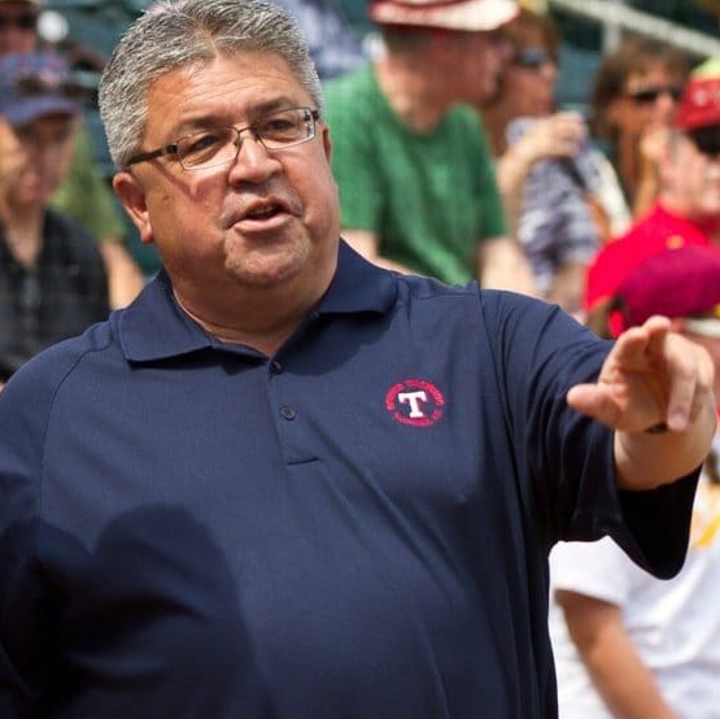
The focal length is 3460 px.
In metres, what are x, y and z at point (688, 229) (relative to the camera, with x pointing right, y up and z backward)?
(0.98, 0.39, -10.28)

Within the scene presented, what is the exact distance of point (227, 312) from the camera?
194 inches

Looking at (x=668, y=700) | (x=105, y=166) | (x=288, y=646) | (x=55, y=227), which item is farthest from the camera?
(x=105, y=166)

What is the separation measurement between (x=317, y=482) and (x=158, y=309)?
0.56 meters

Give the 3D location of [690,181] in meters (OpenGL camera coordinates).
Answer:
(1.01, 0.54, -10.52)

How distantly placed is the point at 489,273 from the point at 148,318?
5.39m

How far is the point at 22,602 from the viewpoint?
4.70m

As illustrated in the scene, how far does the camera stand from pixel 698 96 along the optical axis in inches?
421

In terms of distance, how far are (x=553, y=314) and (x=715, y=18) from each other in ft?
40.2

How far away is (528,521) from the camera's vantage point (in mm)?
4722

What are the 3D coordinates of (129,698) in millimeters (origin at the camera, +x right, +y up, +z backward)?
(-307, -451, -4596)

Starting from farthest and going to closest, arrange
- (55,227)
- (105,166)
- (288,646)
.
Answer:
(105,166), (55,227), (288,646)

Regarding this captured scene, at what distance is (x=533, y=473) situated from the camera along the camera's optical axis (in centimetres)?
467

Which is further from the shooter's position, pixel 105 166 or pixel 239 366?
pixel 105 166

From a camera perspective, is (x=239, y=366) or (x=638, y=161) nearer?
(x=239, y=366)

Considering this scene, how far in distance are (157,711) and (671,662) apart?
8.43ft

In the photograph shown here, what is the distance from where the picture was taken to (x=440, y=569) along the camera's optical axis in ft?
14.8

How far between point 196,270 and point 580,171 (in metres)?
7.01

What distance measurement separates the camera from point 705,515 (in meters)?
7.22

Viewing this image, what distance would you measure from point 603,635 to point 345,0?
845 cm

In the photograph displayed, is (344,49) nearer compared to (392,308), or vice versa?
(392,308)

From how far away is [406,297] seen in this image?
16.4ft

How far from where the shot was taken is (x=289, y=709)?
14.4ft
